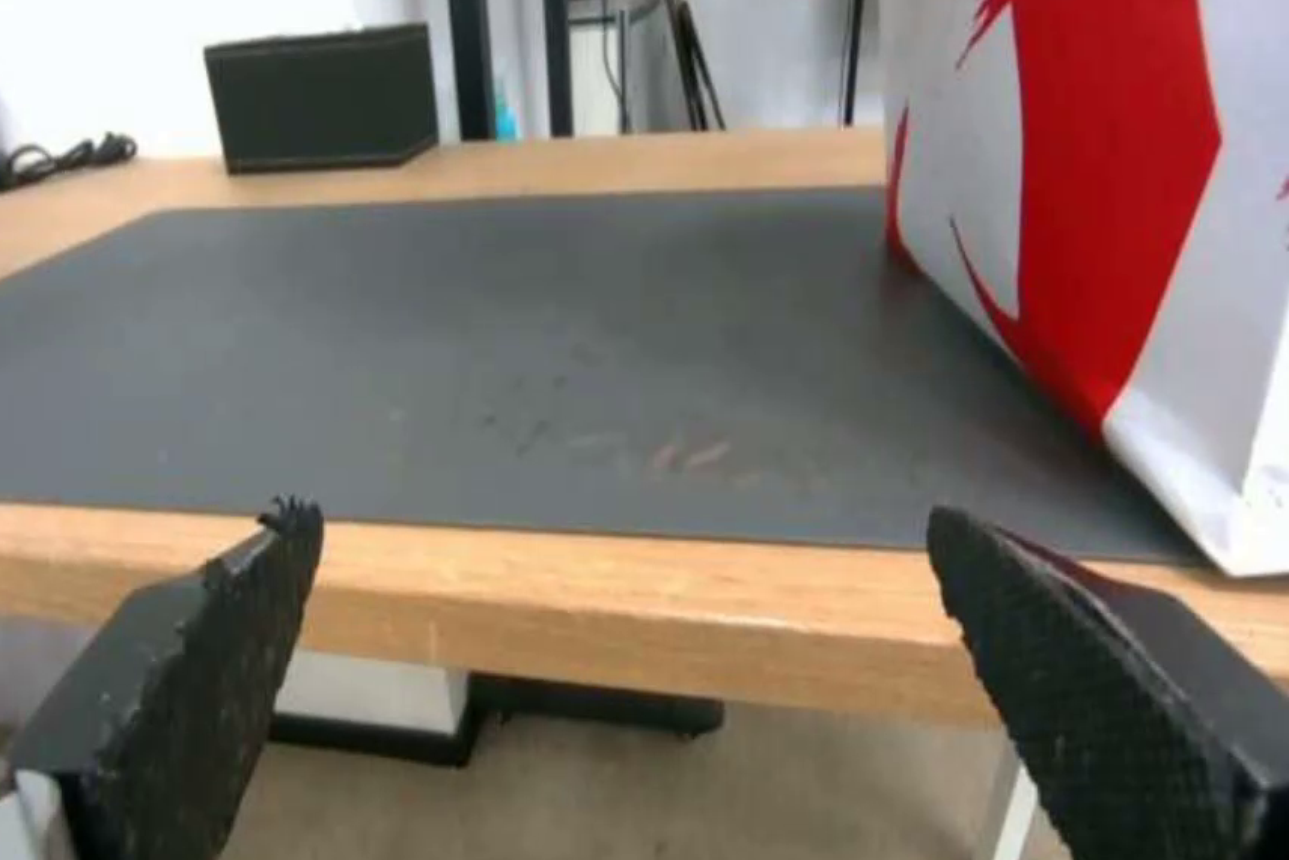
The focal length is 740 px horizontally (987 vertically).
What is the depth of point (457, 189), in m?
0.664
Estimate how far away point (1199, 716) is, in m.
0.072
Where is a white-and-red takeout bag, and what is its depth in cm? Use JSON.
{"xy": [1092, 134], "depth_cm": 20.6}
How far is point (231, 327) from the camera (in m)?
0.410
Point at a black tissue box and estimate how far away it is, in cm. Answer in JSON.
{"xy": [304, 101], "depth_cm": 74.3}
